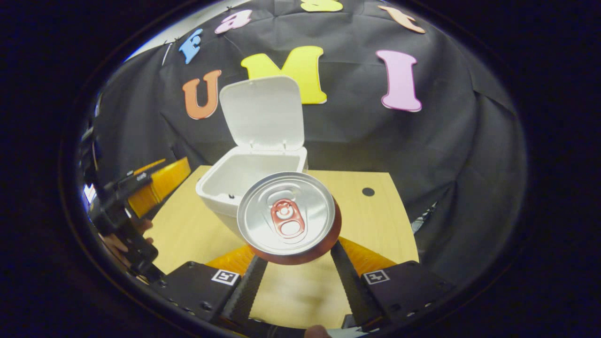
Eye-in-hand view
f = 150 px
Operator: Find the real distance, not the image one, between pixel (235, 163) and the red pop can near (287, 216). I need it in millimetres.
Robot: 327 mm
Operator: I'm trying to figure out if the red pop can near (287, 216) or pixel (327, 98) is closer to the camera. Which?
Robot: the red pop can near (287, 216)
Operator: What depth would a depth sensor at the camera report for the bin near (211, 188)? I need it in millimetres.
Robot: 279 mm
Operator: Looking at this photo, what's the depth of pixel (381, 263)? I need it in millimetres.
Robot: 76 mm
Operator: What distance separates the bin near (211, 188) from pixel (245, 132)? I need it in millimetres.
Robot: 169 mm
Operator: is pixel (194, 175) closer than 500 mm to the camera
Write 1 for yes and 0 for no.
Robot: 0
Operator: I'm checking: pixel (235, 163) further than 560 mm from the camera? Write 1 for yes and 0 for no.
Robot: 0
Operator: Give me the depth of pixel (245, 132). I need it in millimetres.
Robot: 332 mm
